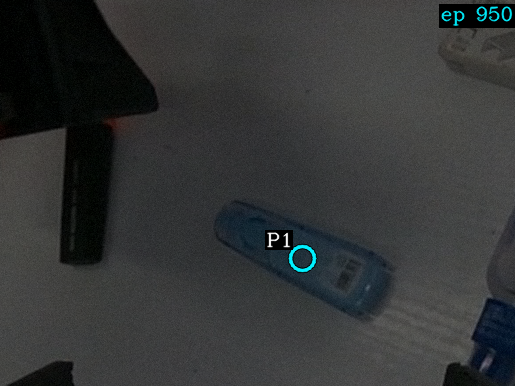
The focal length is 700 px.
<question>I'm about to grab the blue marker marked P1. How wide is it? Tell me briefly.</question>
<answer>2.4 centimetres or so.</answer>
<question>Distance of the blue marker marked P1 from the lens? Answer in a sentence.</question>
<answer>The blue marker marked P1 sits about 28.3 centimetres away.</answer>
